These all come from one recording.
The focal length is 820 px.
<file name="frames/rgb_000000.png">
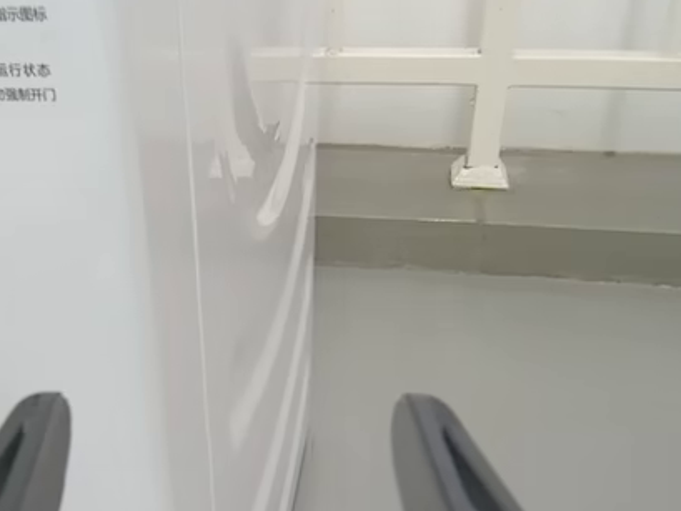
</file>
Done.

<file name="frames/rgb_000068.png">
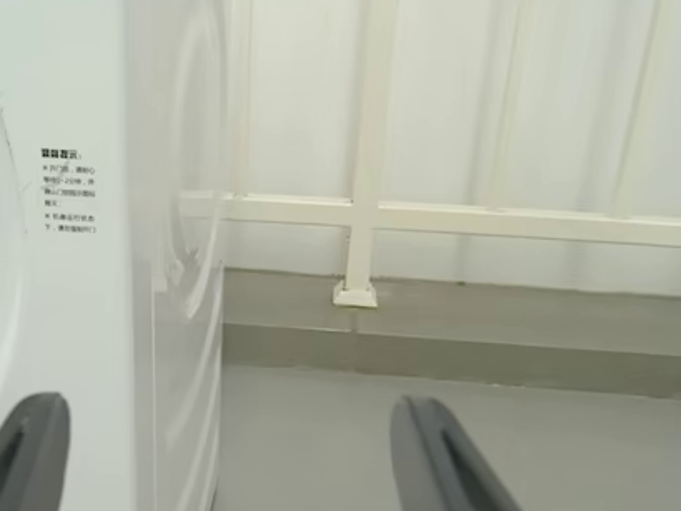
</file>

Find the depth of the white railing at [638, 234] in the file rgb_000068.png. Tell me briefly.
1.481 m from the camera.
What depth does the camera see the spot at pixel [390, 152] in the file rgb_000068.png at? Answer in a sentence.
That's 1.531 m.
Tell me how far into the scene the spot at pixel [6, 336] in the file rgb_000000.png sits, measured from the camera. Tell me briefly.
Maybe 0.256 m.
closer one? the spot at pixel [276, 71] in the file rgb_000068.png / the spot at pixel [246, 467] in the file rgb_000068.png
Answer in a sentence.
The spot at pixel [246, 467] in the file rgb_000068.png is nearer.
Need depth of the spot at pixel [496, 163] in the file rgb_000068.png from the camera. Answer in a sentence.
That's 1.476 m.
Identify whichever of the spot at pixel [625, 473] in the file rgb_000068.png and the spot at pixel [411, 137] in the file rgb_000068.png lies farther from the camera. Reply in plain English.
The spot at pixel [411, 137] in the file rgb_000068.png, by depth.
